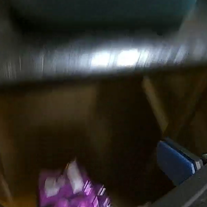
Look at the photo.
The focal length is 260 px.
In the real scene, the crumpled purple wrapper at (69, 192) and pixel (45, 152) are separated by 17 cm, point to point.
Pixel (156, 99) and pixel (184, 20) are 56 cm apart.
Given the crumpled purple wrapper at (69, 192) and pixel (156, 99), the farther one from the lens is pixel (156, 99).
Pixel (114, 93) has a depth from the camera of 78 cm.
